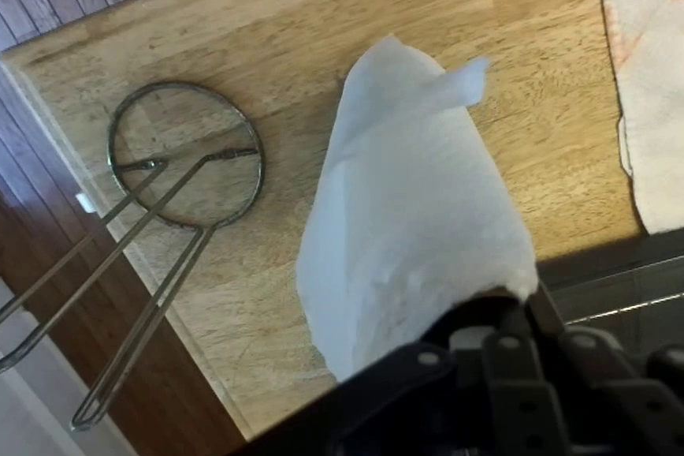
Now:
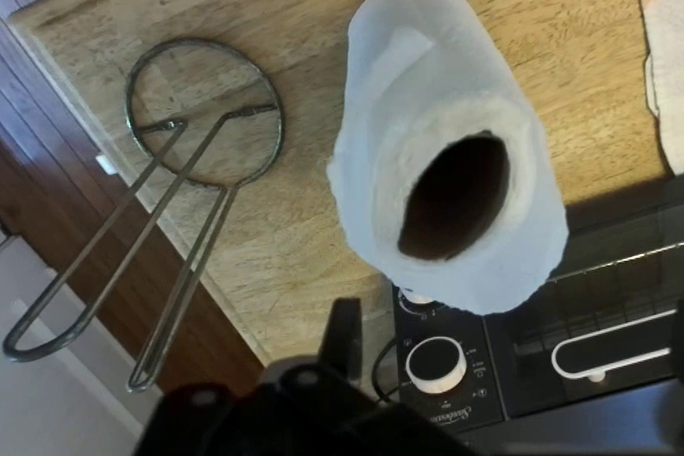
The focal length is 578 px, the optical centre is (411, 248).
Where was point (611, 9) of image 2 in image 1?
[584, 72]
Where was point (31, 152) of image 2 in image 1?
[22, 195]
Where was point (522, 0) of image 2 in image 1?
[500, 59]
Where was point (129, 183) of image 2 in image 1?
[102, 216]
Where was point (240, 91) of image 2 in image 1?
[222, 135]
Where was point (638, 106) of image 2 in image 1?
[612, 166]
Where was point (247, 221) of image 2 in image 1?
[221, 264]
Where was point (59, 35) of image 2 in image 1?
[47, 72]
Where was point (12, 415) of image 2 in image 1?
out of view
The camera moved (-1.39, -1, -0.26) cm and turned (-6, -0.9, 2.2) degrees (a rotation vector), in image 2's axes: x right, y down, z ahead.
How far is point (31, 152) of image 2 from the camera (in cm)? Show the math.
In image 1: (22, 195)
Lens distortion: small
Without the rotation = (22, 195) rotated by (6, 0.9, -2.2) degrees = (27, 149)
Parallax in x = 27 − 31 = -4 px, too small to triangulate
Depth by eye ≈ 144.1 cm
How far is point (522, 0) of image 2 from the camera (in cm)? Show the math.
In image 1: (500, 59)
Lens distortion: small
Without the rotation = (500, 59) rotated by (6, 0.9, -2.2) degrees = (504, -15)
Parallax in x = 504 − 522 = -18 px
Pixels from centre = 504 − 411 = 93 px
Depth = (focal length × move right − pixels from centre × move ahead) / parallax = (578 × (-1.39) − 93 × (-0.26)) / (-18) = (-803.42 − (-24.18)) / (-18) = -779.24 / (-18) = 43.3 cm
